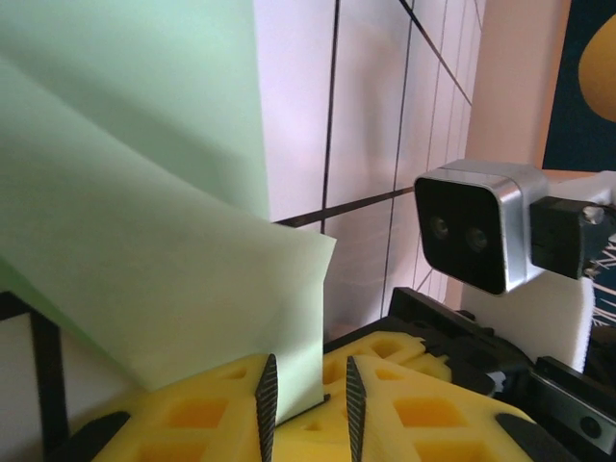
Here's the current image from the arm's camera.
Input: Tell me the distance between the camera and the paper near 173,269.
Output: 7.3 centimeters
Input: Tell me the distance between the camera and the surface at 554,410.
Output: 12.7 centimeters
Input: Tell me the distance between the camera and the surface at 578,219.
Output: 10.9 centimeters
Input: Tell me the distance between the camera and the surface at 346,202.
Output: 16.4 centimeters
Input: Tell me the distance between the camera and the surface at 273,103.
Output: 10.4 centimeters
